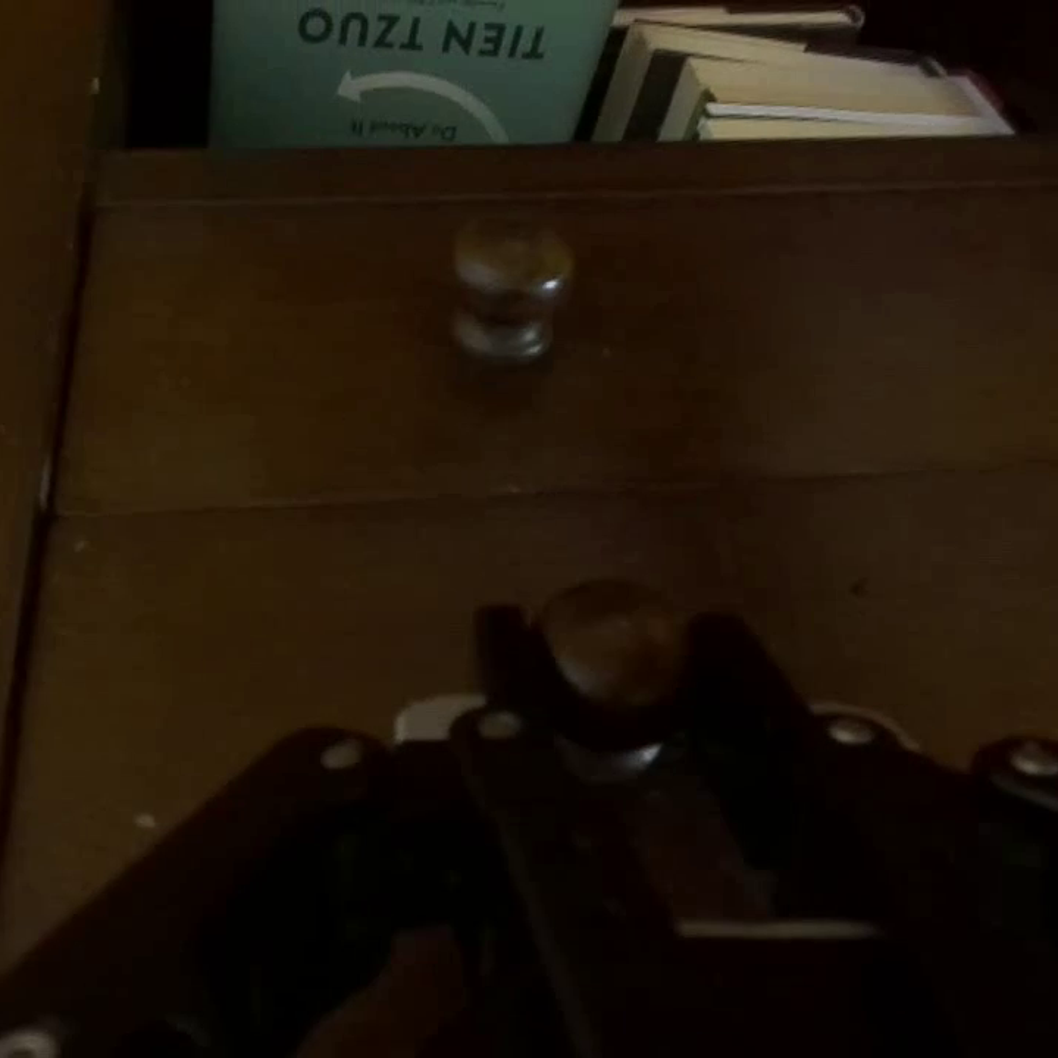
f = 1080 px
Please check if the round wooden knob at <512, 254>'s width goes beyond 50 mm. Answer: no
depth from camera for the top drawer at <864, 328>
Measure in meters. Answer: 0.249 m
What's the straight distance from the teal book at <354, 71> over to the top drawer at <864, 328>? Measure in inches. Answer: 10.8 in
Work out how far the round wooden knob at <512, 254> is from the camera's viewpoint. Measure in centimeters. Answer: 22.6 cm
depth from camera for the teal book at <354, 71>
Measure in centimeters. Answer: 44.7 cm
